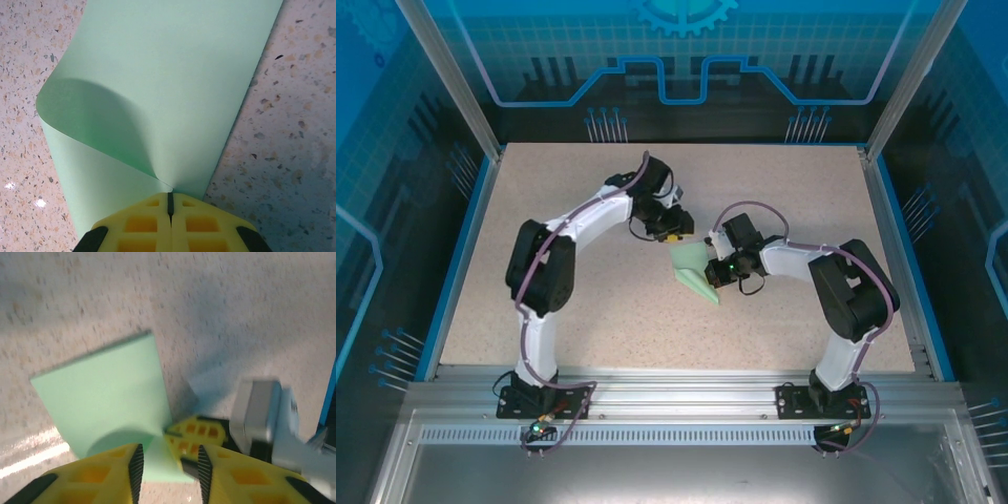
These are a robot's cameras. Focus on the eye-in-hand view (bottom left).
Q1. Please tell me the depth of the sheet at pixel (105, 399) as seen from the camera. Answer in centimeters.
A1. 17

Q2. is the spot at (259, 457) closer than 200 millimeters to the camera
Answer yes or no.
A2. Yes

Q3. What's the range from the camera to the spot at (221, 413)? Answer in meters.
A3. 0.26

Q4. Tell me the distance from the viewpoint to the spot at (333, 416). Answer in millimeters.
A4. 575

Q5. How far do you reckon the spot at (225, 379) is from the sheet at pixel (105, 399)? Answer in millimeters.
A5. 148

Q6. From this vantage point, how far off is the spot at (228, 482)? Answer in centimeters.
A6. 6

